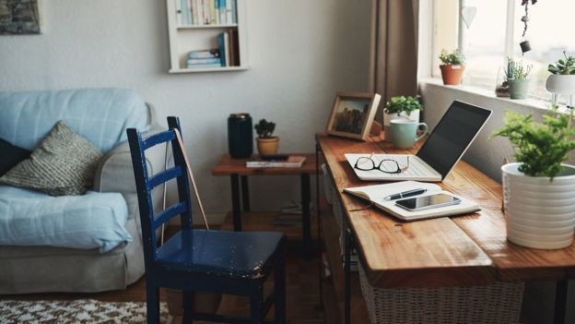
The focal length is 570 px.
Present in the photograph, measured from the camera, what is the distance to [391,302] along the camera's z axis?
129 cm

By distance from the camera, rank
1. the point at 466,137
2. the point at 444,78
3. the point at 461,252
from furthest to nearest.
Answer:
the point at 444,78 > the point at 466,137 > the point at 461,252

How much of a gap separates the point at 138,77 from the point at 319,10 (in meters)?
1.17

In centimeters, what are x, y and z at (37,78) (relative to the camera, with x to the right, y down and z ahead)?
(-154, -52, 350)

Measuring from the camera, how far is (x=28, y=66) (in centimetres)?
348

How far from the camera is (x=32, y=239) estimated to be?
2508mm

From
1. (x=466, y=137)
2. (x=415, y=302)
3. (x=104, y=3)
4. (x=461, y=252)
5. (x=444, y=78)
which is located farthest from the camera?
(x=104, y=3)

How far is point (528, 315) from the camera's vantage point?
1.62 m

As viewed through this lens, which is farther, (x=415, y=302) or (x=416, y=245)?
(x=415, y=302)

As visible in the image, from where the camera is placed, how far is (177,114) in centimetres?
352

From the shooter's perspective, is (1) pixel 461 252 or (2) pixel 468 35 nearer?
(1) pixel 461 252

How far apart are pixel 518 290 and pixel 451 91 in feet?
3.92

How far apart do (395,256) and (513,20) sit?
1370 millimetres

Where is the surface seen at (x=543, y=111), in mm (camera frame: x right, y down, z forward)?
(672, -133, 1491)

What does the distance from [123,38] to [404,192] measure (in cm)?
252

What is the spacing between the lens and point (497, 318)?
4.22 feet

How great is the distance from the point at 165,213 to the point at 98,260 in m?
0.86

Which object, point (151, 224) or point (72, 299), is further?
point (72, 299)

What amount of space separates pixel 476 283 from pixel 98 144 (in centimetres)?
259

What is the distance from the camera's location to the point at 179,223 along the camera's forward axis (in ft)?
12.0

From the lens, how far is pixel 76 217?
2494 millimetres

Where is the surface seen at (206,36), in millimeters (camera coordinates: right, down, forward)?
(-485, -754, 3414)

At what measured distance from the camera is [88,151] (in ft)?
9.71
